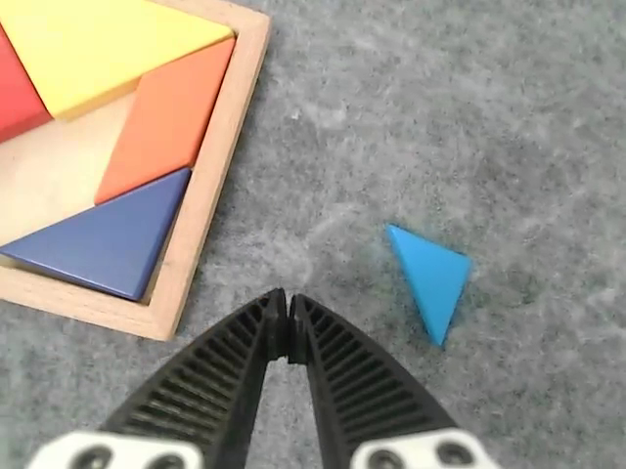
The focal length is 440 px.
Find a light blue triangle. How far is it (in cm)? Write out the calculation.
Pixel: (431, 278)
Edges: (408, 287), (471, 261)
Size in pixels = √((471 - 408)² + (287 - 261)²) = 68 px
Physical size ≈ 2.6 cm
Depth = focal length · physical size / size in pixels = 440 · 2.6 / 68 = 16.8 cm
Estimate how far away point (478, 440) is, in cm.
16.7
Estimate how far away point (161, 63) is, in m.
0.153
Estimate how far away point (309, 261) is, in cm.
16.5
